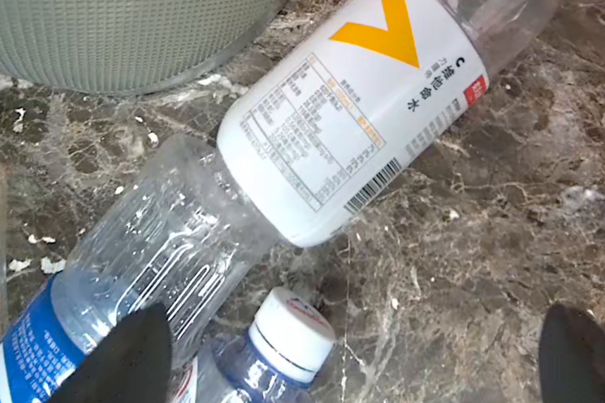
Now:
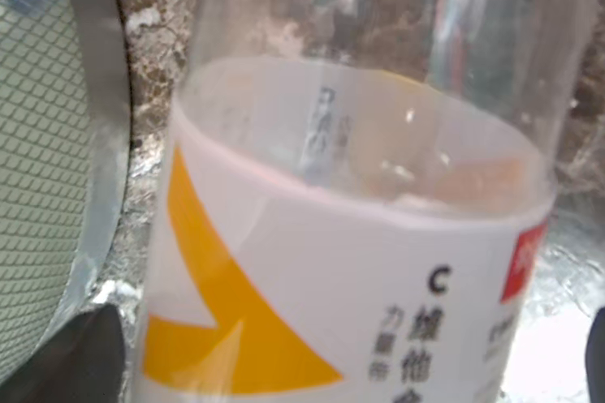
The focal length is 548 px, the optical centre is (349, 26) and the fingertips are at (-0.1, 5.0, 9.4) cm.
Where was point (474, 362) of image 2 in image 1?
[454, 94]
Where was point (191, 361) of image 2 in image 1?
[363, 37]
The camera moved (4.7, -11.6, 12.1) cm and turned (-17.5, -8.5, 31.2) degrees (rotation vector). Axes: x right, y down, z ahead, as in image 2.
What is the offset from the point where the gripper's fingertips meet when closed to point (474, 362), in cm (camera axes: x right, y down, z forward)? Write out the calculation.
Same point in image 1: (454, 94)
Lens distortion: small
Corrected for the turn = (454, 94) rotated by (17.5, 8.5, -31.2) degrees = (517, -160)
Disparity in y = -160 - 362 = -522 px
Pixels from centre = -160 - 26 = -186 px
Depth = (focal length * move down - pixels from centre * move ahead) / disparity = (548 * (-11.6) - (-186) * 12.1) / (-522) = (-6356.8 - (-2250.6)) / (-522) = -4106.2 / (-522) = 7.9 cm
Right of the camera ~ 1.8 cm
Down from the camera ~ 4.5 cm
Offset = (right, down, depth) - fingertips = (1.8, 4.5, 7.9) - (-0.1, 5.0, 9.4) = (1.9, -0.5, -1.5) cm
Between the fingers? maybe
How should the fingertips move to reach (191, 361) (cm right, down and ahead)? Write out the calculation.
Same point in image 1: (363, 37)
Lens distortion: small
Corrected for the turn = (363, 37) rotated by (17.5, 8.5, -31.2) degrees = (401, -160)
Disparity in y = -160 - 361 = -521 px
Pixels from centre = -160 - 26 = -186 px
Depth = (focal length * move down - pixels from centre * move ahead) / disparity = (548 * (-11.6) - (-186) * 12.1) / (-521) = (-6356.8 - (-2250.6)) / (-521) = -4106.2 / (-521) = 7.9 cm
Right of the camera ~ -2.3 cm
Down from the camera ~ 4.5 cm
Offset = (right, down, depth) - fingertips = (-2.3, 4.5, 7.9) - (-0.1, 5.0, 9.4) = (-2.2, -0.5, -1.5) cm
Between the fingers? maybe
